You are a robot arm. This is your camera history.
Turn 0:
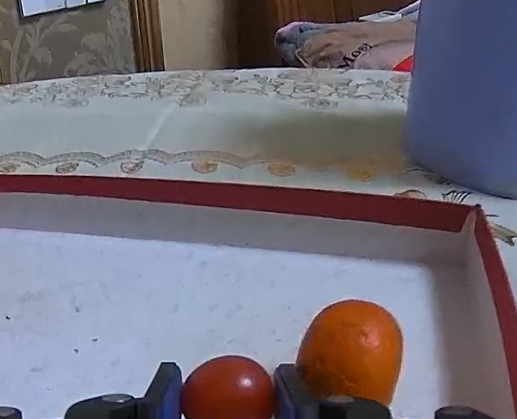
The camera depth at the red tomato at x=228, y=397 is 12.5 cm.
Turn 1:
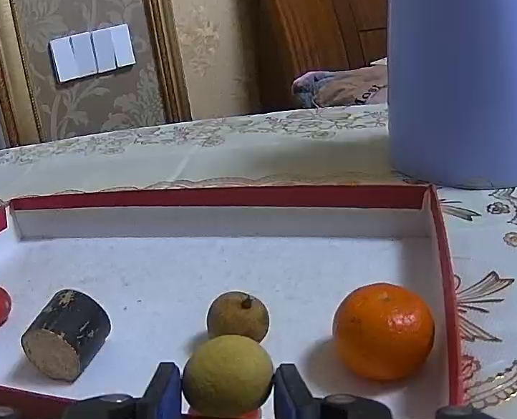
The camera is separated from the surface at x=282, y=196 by 34.2 cm.
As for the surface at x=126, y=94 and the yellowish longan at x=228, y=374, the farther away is the surface at x=126, y=94.
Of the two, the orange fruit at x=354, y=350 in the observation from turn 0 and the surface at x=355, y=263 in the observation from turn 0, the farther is the surface at x=355, y=263 in the observation from turn 0.
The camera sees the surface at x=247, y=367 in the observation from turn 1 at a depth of 13.8 cm.
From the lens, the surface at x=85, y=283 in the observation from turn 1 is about 32.7 cm away.
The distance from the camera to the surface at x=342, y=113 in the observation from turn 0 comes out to 45.9 cm.
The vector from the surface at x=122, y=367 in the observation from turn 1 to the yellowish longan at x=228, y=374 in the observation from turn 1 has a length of 12.9 cm.
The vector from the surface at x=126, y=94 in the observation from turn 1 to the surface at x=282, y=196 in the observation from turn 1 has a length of 85.8 cm.
